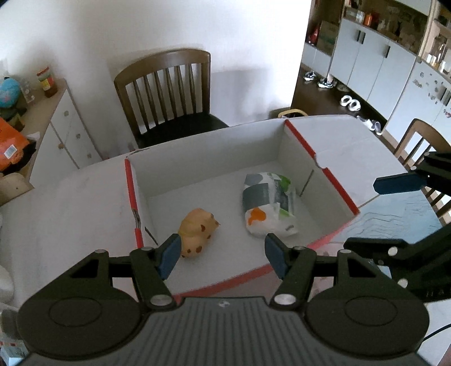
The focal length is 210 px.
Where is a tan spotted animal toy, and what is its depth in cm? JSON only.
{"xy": [197, 231], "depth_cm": 29.4}
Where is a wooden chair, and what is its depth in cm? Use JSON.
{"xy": [169, 90], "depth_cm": 92.3}
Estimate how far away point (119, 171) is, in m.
0.41
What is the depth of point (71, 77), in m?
0.68
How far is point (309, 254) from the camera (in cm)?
9.0
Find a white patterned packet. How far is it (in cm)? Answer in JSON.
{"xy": [269, 203], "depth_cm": 31.9}
